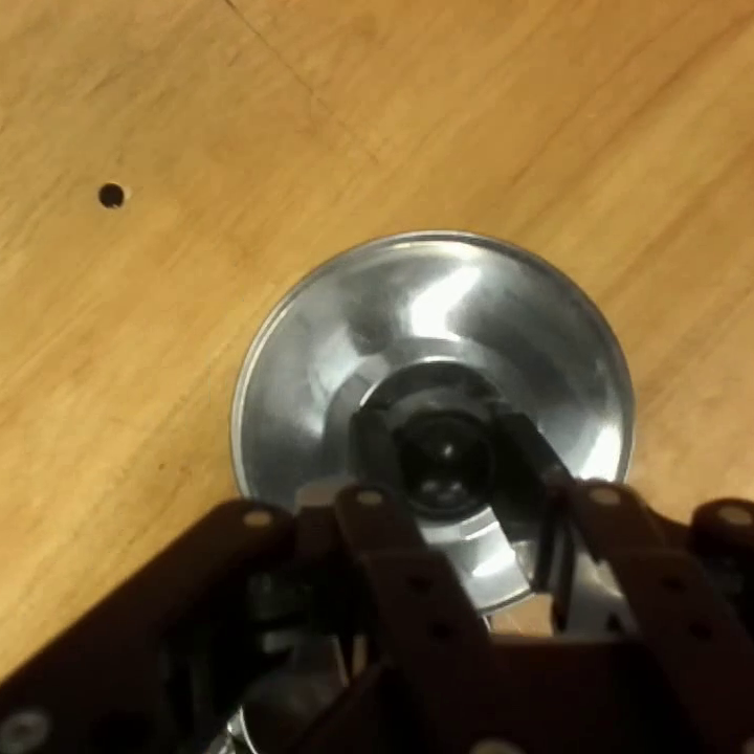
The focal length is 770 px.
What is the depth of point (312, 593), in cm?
11.8
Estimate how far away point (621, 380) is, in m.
0.180
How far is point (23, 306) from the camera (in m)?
0.287
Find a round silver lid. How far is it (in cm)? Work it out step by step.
Pixel: (443, 300)
Edges: (239, 379), (619, 347)
Apparent span = sqrt((619 - 239)^2 + (379 - 347)^2) = 381 px
Real span: about 8.9 cm
Distance from the camera = focal length * real span / apparent span = 770 * 8.9 / 381 = 18.0 cm
